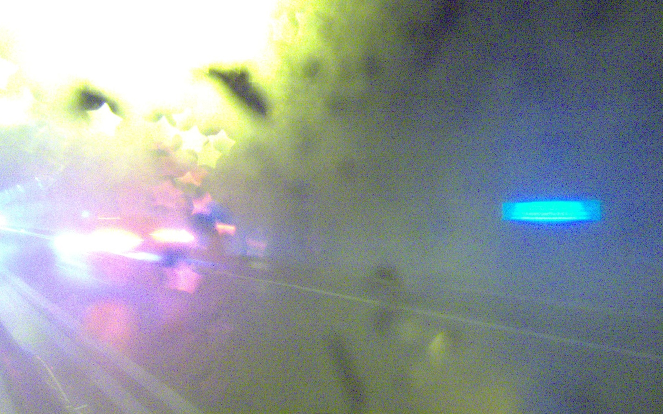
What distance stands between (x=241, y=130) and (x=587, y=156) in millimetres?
8119

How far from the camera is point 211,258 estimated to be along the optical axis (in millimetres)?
4774

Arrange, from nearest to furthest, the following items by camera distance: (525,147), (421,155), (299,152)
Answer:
1. (525,147)
2. (421,155)
3. (299,152)

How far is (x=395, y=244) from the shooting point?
716cm

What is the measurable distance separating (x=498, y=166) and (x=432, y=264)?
2.05 m

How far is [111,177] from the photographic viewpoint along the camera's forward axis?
1823 cm

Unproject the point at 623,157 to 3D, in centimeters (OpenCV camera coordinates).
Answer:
(416, -65, 483)

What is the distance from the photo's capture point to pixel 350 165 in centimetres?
793

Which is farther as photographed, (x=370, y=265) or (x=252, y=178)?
(x=252, y=178)

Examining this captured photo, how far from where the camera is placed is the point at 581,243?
16.7 ft

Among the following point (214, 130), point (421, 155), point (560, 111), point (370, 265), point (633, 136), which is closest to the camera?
point (633, 136)

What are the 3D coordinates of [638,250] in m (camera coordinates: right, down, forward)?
(4.22, 0.59, 4.66)

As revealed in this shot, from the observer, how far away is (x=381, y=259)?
7276 millimetres

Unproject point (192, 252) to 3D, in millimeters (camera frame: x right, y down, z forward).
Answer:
(-1861, 623, 4796)

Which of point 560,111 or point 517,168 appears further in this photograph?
point 517,168

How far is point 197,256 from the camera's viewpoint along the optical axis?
4728 millimetres

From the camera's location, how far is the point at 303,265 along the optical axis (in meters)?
8.59

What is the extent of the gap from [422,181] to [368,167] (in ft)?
4.28

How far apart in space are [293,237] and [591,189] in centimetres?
636

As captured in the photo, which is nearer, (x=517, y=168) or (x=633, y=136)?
(x=633, y=136)

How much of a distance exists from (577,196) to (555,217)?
1.32ft

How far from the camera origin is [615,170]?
4.89 meters

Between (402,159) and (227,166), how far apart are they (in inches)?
249
